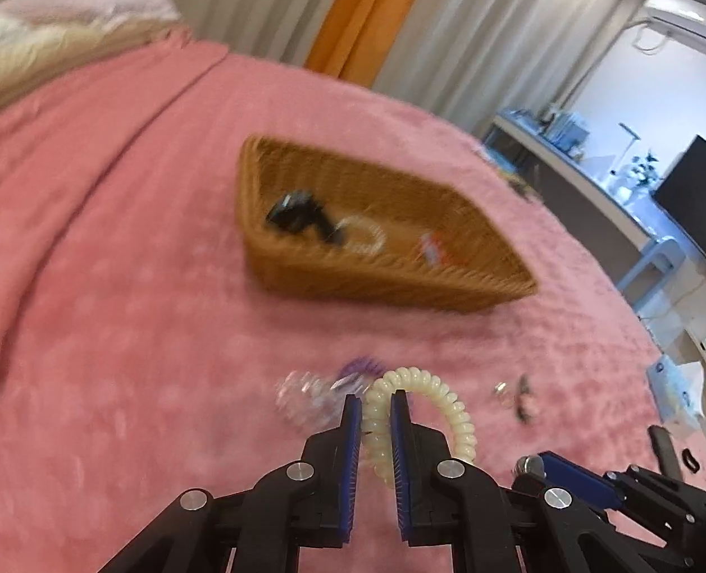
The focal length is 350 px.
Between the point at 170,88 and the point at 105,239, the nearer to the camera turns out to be the point at 105,239.
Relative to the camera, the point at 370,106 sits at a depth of 968 millimetres.
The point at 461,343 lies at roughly 293 millimetres from the camera.
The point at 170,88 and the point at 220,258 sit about 468 millimetres from each other.
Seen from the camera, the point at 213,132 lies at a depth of 421 millimetres.
